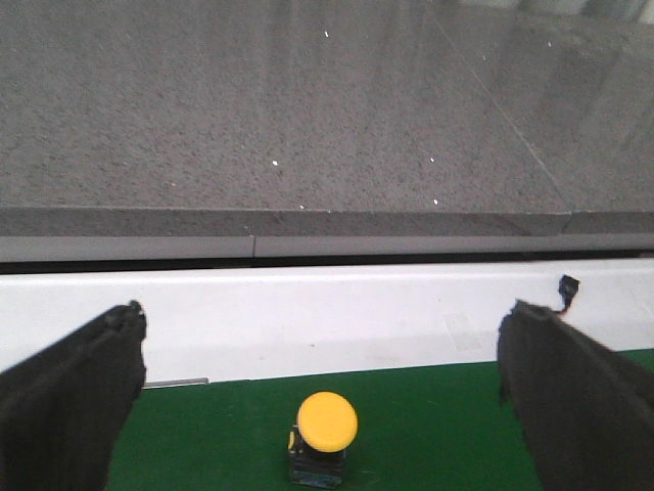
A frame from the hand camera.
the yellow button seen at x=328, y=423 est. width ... 4 cm.
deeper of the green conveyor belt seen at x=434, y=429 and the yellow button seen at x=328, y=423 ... The green conveyor belt.
